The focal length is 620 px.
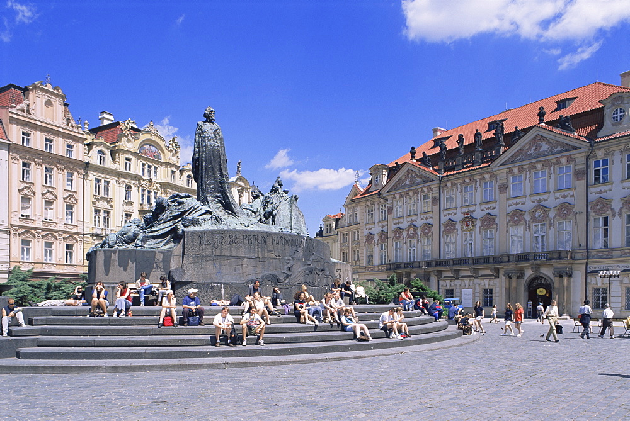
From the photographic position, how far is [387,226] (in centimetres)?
4997

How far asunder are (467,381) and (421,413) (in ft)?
9.47

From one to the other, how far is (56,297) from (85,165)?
21.6 meters

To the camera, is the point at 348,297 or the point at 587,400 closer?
the point at 587,400

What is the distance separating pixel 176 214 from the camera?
1742cm

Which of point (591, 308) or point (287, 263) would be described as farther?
point (591, 308)

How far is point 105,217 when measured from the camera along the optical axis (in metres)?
49.0

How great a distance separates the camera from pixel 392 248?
1944 inches

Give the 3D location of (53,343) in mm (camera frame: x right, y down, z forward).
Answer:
(-5133, 2625, 12281)

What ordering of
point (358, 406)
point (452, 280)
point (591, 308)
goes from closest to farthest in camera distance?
point (358, 406) < point (591, 308) < point (452, 280)

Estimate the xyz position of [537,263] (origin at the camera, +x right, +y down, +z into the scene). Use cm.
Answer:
(1334, 322, 3753)

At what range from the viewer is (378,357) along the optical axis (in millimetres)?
13648

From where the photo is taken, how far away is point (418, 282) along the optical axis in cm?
3219

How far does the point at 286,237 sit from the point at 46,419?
36.3ft

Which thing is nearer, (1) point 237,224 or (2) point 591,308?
(1) point 237,224

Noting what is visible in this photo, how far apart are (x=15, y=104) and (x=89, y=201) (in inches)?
355

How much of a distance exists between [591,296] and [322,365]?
27759mm

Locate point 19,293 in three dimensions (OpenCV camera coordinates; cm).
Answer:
(-1291, 363, 2727)

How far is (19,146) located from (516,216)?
32.8 metres

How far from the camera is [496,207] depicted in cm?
4119

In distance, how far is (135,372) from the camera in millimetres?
11000

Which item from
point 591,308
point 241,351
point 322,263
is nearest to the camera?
point 241,351

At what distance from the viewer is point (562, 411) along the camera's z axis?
787cm
